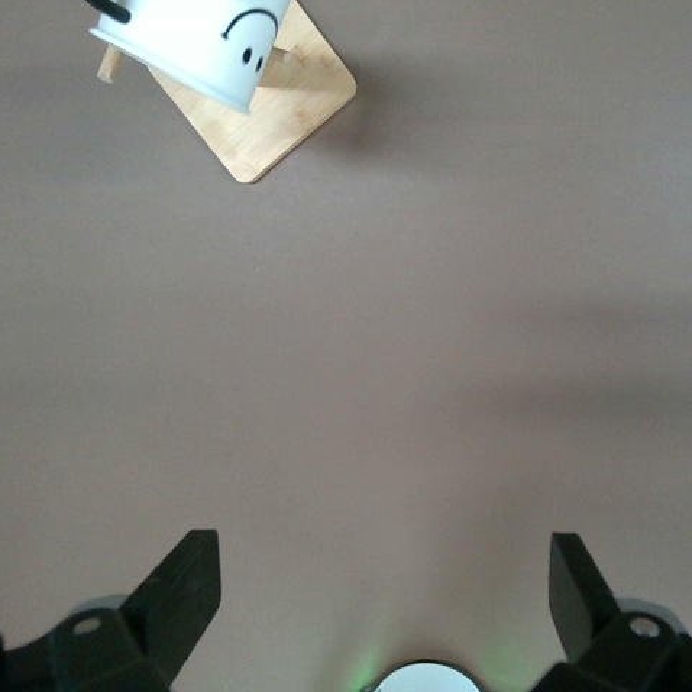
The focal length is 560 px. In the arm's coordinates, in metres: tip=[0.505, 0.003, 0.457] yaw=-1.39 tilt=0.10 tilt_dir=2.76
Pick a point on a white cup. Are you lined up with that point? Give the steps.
White cup: pixel (210, 44)
Where the gripper would land: (433, 335)
Offset right in the picture ≈ -0.113 m
Offset up in the picture ≈ 0.207 m
Picture right, in the arm's axes = (cos(yaw), sin(yaw)) = (cos(-1.39), sin(-1.39)) = (0.180, -0.984)
Picture up, in the arm's axes = (-sin(yaw), cos(yaw)) = (0.984, 0.180)
Move = offset right × picture right + offset up × picture up = -0.113 × (0.180, -0.984) + 0.207 × (0.984, 0.180) = (0.183, 0.148) m
Goal = tip + move = (0.505, 0.003) + (0.183, 0.148) = (0.688, 0.151) m
Distance to move = √(0.183² + 0.148²) = 0.235 m
Lined up (within 0.02 m)? 0.235 ≥ 0.02, so no
